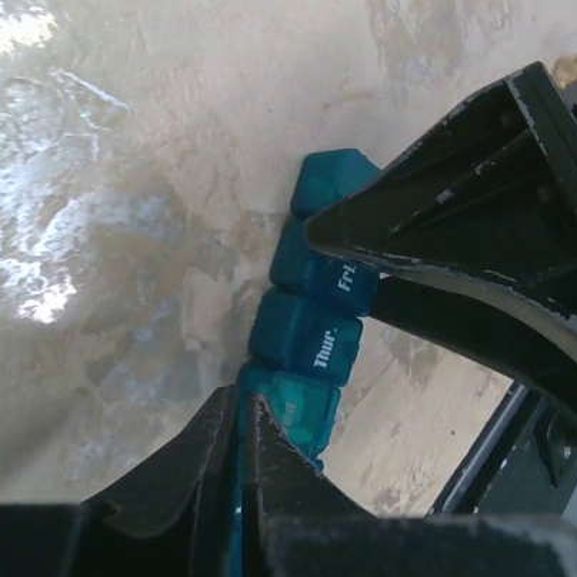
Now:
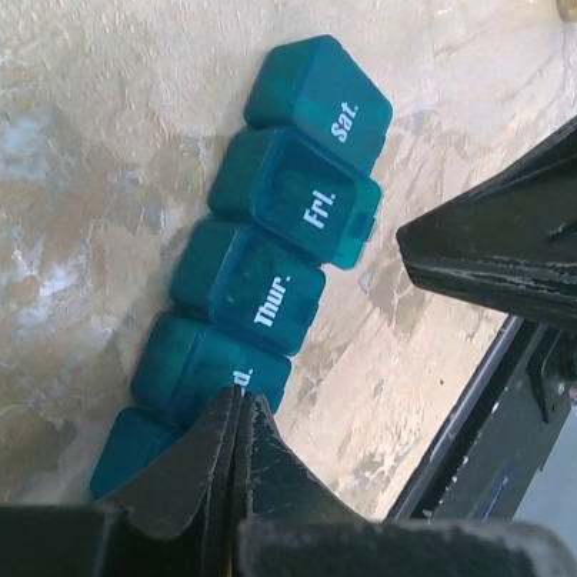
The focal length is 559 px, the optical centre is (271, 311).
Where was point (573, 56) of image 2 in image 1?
hidden
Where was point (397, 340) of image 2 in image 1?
[413, 389]
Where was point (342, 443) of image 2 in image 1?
[363, 474]
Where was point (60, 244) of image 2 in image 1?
[166, 284]
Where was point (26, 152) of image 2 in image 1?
[151, 218]
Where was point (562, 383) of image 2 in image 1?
[567, 447]
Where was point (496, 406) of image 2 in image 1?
[504, 463]
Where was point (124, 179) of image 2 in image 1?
[212, 240]
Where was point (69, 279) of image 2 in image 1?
[169, 309]
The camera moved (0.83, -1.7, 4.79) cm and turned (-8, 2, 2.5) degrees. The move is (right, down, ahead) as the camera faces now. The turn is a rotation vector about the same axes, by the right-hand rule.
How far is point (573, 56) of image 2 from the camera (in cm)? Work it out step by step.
Match in image 1: hidden, so can't triangulate
Estimated depth: about 34.1 cm
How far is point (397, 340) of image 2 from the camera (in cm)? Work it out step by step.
Match in image 1: (413, 389)
Lens distortion: small
With the camera's turn undone = (413, 389) rotated by (8, -2, -2.5) degrees = (393, 304)
Shift in y = 304 - 340 = -36 px
Pixels from centre = 304 - 311 = -7 px
Depth = (focal length * move down - pixels from centre * move ahead) / shift = (559 * (-1.7) - (-7) * 4.79) / (-36) = (-950.3 - (-33.53)) / (-36) = -916.77 / (-36) = 25.5 cm
